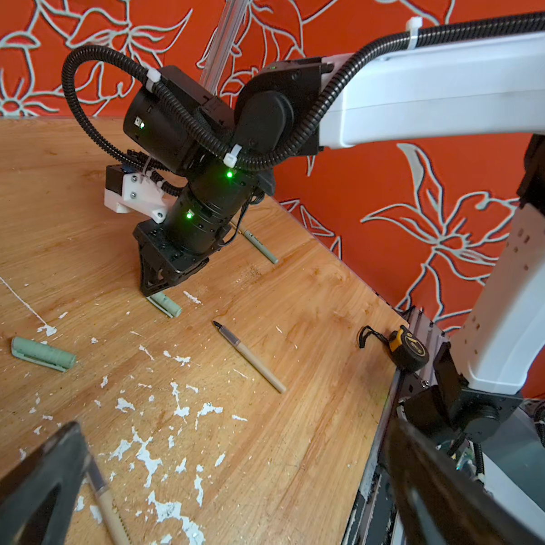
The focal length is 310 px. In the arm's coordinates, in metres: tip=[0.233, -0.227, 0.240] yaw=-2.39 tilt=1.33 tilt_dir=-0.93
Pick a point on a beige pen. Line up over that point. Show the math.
Beige pen: at (238, 345)
Where the gripper would land: below the picture
Offset right in the picture ≈ 0.110 m
Offset up in the picture ≈ 0.195 m
Picture right, in the arm's axes = (cos(yaw), sin(yaw)) = (cos(-2.39), sin(-2.39)) = (-0.731, -0.683)
Picture up, in the arm's axes = (-sin(yaw), cos(yaw)) = (0.683, -0.731)
Move = offset right × picture right + offset up × picture up = 0.110 × (-0.731, -0.683) + 0.195 × (0.683, -0.731) = (0.053, -0.218) m
Goal = tip + move = (0.233, -0.227) + (0.053, -0.218) = (0.286, -0.445) m
Distance to move = √(0.053² + (-0.218)²) = 0.224 m
Already lined up (within 0.02 m)? 0.224 ≥ 0.02, so no
